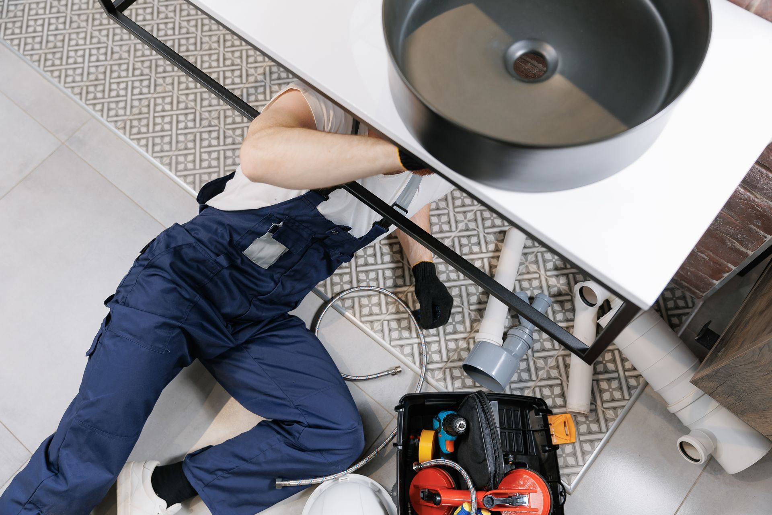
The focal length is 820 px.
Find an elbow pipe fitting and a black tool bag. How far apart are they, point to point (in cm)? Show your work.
Elbow pipe fitting: pixel (506, 354), depth ~ 151.4 cm
Black tool bag: pixel (480, 443), depth ~ 129.2 cm
Gap in the image plane ~ 13.5 cm
Depth gap = 151.4 - 129.2 = 22.2 cm
Straight-line distance = sqrt(gap in the image plane**2 + depth gap**2) = sqrt(13.5**2 + 22.2**2) = 26.0 cm
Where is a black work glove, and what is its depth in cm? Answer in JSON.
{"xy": [431, 296], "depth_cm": 155.3}
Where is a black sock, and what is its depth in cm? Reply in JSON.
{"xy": [171, 484], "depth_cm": 148.8}
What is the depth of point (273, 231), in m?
1.330
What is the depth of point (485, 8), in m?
0.943
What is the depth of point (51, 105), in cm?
180.5
